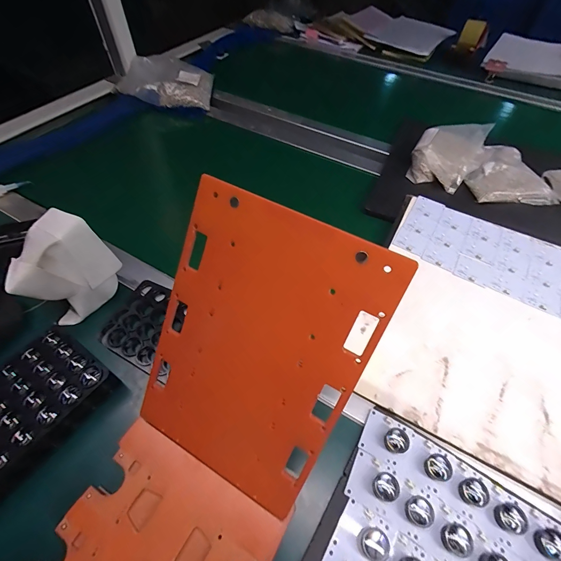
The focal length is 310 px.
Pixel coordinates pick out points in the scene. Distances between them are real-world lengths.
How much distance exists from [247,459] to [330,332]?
0.449 ft

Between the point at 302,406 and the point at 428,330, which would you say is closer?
the point at 302,406

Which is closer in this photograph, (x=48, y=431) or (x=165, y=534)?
(x=165, y=534)

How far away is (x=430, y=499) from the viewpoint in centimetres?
29.4

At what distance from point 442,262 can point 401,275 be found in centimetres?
32.4

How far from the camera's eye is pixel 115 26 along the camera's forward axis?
30.35 inches

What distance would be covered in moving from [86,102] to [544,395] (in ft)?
3.385

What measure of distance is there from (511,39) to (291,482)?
1315 millimetres

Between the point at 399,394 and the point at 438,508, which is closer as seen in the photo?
the point at 438,508

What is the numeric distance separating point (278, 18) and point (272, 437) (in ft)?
4.148

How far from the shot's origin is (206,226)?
0.760 feet

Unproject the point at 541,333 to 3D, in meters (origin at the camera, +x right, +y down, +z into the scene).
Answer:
(0.339, 0.069, 0.400)

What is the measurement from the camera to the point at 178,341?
0.867 feet

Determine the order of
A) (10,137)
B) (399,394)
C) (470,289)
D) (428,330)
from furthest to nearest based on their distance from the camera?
(10,137) → (470,289) → (428,330) → (399,394)

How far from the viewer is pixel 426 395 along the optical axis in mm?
354

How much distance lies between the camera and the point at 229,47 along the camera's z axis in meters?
0.920

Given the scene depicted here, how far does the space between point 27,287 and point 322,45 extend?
1.095m

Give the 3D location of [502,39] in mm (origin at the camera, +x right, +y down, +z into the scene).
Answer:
(669, -726, 929)

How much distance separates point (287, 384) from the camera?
0.230 meters

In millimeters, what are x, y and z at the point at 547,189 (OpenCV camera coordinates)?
(474, -162, 547)

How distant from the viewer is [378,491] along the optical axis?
0.958ft

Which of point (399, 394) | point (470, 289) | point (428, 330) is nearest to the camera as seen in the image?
point (399, 394)

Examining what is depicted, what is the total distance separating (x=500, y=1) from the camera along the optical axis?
1592mm
